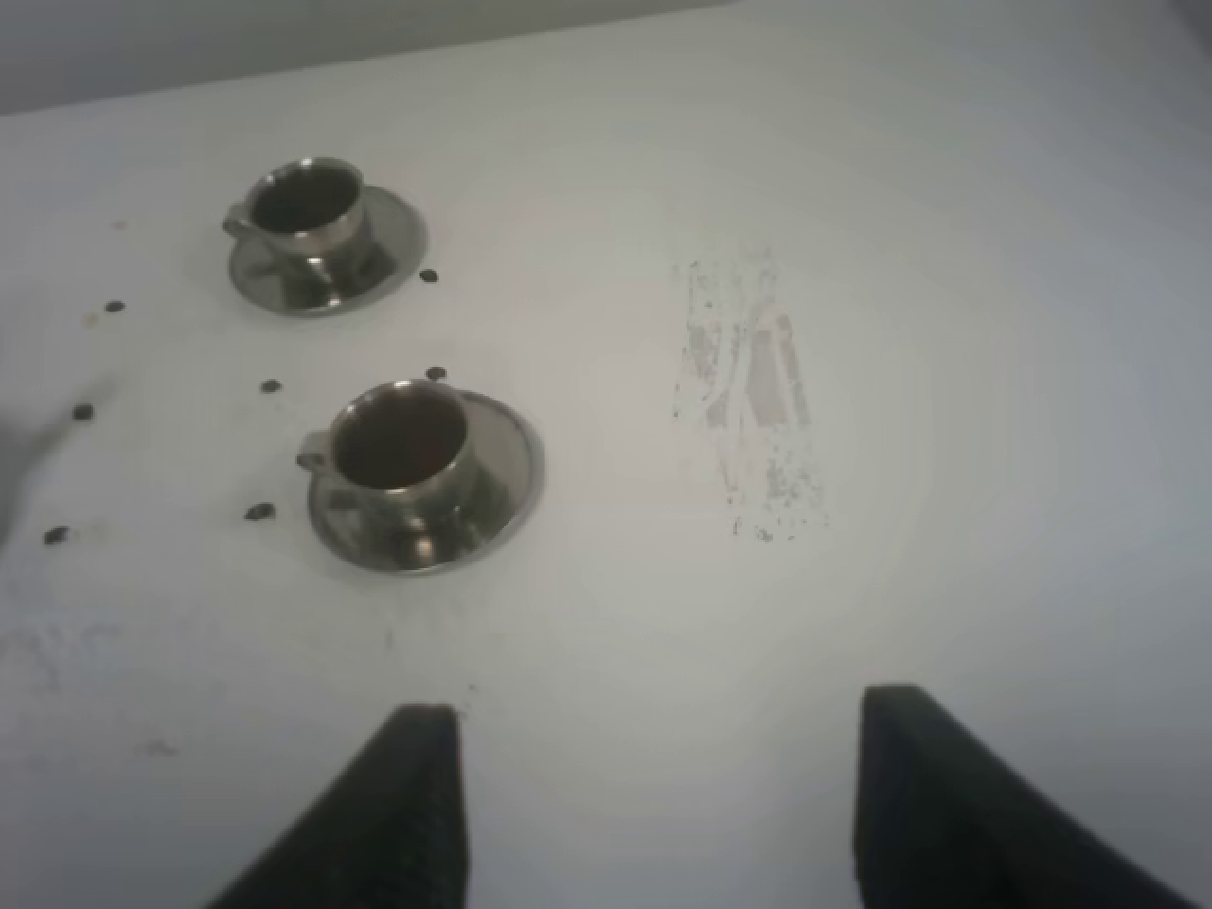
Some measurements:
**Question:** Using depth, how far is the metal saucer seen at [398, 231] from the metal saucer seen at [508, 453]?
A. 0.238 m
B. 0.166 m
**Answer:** B. 0.166 m

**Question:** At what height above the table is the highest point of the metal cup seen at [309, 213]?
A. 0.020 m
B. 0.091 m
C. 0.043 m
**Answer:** C. 0.043 m

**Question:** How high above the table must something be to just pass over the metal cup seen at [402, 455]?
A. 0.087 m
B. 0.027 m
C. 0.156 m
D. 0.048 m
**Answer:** D. 0.048 m

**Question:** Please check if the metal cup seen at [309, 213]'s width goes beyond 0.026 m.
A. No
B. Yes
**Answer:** B. Yes

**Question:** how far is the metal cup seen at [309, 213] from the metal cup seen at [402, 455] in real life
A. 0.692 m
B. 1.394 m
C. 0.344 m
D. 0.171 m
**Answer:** D. 0.171 m

